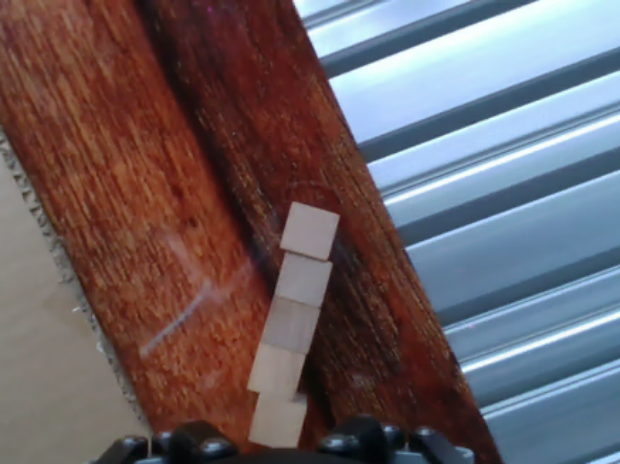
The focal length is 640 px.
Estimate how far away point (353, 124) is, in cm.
27.4
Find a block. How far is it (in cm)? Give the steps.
Location: (310, 227)
Endpoints: (285, 224), (333, 238)
Size in pixels = √((333 − 285)² + (238 − 224)²) = 50 px
True size ≈ 2.0 cm
Distance from the camera = focal length × true size ÷ size in pixels = 640 × 2.0 ÷ 50 = 25.6 cm
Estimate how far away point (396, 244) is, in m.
0.276
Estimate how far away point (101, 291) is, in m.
0.277
